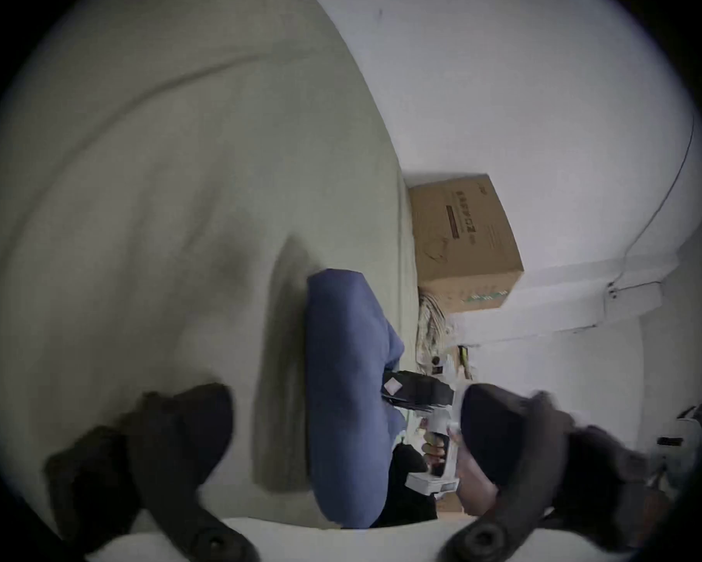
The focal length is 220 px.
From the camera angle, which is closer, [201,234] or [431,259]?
[201,234]

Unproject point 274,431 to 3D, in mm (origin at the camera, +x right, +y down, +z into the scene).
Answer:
(-48, 95, 111)

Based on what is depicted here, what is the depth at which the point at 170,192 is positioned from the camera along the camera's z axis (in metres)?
0.07

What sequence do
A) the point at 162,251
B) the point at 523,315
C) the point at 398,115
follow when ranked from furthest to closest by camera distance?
the point at 523,315 > the point at 398,115 > the point at 162,251

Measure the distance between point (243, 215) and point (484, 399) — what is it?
0.486 feet

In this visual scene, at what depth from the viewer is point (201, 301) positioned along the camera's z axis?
3.36 inches

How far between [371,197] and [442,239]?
2.342ft

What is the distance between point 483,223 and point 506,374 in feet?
10.49

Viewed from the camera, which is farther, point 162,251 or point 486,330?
point 486,330

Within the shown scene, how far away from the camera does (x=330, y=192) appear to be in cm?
22.2

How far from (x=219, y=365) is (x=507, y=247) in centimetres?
108.4

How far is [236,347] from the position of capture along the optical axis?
100mm

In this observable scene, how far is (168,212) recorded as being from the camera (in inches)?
2.78

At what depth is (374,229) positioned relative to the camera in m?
0.36

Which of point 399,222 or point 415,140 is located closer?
point 399,222

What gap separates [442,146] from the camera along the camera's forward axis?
903 mm

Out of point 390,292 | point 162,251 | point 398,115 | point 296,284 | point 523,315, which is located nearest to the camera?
point 162,251

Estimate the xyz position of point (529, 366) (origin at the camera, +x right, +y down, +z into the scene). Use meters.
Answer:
(2.956, 1.384, 2.649)

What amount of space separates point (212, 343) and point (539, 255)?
7.773 ft

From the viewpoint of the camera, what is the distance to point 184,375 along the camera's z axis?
7.0 cm

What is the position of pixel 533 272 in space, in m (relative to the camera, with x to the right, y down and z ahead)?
(1.986, -0.108, 1.861)

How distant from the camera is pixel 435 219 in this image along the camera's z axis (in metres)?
1.04

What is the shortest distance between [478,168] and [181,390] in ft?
4.49
